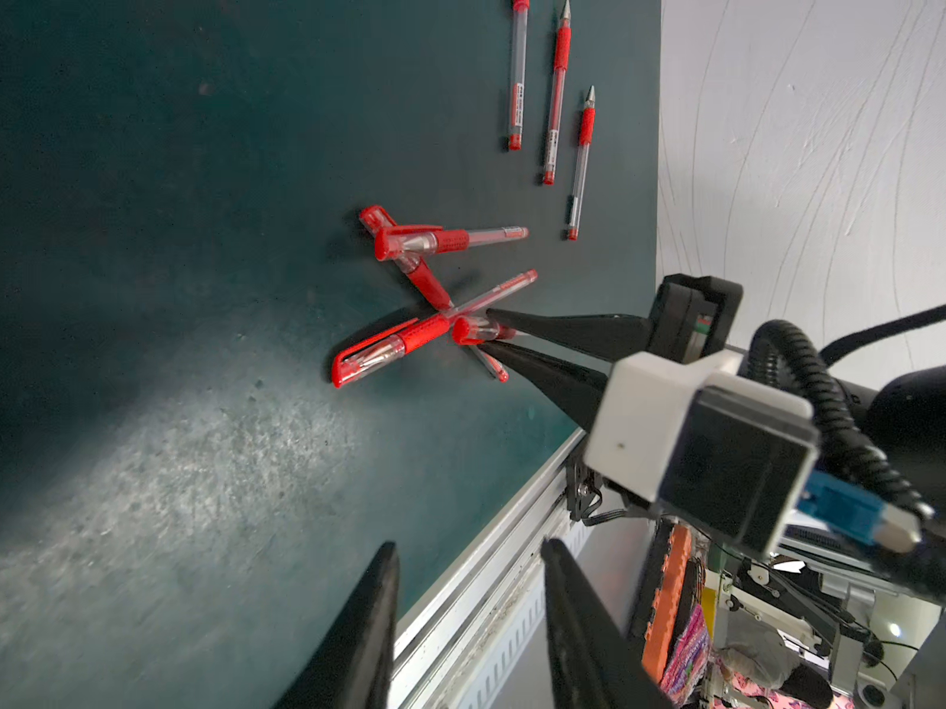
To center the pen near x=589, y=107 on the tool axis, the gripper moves 4.3 inches right and 4.1 inches up.
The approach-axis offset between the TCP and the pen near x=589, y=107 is 13.9 inches.
